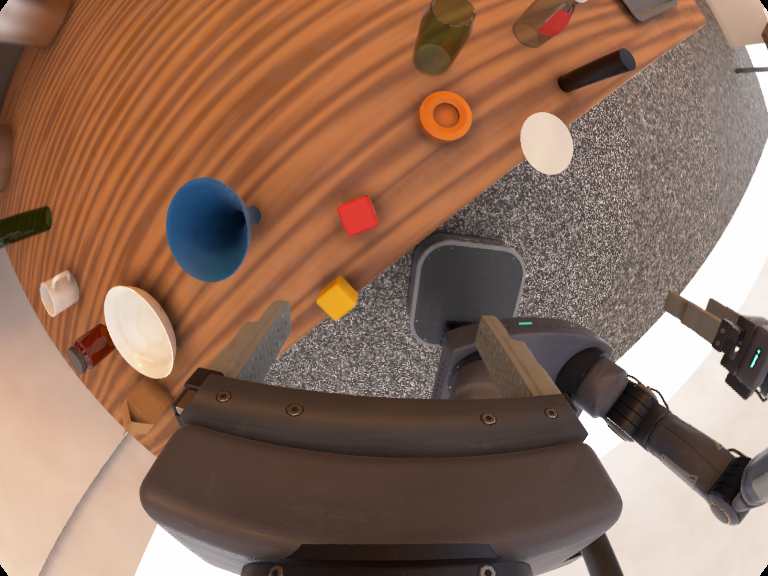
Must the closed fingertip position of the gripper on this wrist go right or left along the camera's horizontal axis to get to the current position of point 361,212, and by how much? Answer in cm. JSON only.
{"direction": "left", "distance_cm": 2.9}

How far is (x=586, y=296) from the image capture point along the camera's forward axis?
1415 mm

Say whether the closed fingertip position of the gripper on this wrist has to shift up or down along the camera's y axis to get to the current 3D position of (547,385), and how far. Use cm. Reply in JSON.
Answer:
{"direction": "down", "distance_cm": 1.9}

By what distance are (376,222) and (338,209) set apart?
5.1 centimetres

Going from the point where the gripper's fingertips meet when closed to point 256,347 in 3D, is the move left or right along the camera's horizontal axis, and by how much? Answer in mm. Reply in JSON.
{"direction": "left", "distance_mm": 55}

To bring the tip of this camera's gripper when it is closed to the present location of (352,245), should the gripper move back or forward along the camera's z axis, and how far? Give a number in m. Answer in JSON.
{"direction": "forward", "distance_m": 0.245}

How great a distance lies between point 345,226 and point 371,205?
0.043 m

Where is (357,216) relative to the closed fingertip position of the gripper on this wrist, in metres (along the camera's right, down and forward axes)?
(-0.034, -0.111, 0.187)

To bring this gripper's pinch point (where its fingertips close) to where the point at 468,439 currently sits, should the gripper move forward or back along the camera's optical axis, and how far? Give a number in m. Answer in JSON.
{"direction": "back", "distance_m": 0.102}

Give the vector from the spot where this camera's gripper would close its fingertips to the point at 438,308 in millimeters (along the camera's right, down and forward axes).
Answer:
(223, 64, 996)

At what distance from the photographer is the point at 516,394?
10.7 cm

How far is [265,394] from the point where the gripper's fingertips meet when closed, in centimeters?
10.0

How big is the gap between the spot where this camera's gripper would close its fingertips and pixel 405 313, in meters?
1.292

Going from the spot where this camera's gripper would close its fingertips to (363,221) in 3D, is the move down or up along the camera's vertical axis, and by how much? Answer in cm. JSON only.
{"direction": "up", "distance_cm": 10.5}

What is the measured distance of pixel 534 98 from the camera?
1.054 ft

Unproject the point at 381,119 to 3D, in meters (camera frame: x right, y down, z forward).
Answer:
(-0.003, -0.229, 0.343)

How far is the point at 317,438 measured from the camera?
0.058m

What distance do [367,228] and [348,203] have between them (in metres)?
0.040

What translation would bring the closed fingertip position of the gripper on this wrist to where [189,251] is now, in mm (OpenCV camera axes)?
(-242, -66, 133)

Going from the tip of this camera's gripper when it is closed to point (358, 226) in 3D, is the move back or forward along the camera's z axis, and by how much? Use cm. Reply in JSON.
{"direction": "forward", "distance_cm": 19.2}
